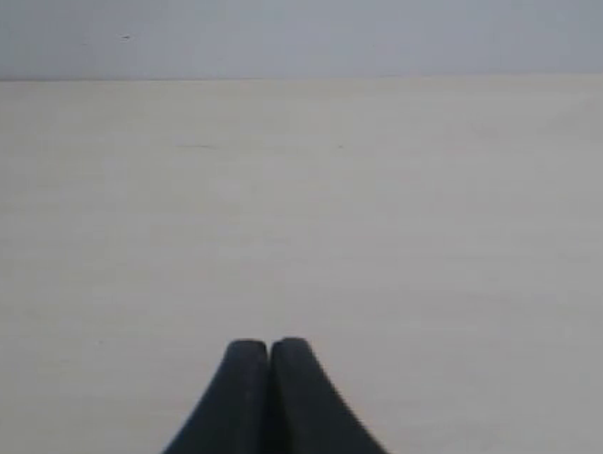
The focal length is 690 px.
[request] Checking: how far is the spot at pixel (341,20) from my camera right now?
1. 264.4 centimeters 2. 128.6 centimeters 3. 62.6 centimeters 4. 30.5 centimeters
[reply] 3
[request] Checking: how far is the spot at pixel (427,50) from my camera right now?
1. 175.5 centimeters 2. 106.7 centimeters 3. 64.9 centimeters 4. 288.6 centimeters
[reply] 3
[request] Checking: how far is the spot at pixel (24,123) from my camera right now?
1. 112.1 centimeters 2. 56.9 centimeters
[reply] 2
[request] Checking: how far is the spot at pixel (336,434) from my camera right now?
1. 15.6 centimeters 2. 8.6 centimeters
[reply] 2
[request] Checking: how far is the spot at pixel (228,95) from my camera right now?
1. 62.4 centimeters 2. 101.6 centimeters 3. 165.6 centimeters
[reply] 1
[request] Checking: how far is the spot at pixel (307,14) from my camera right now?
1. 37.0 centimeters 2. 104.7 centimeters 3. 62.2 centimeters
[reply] 3
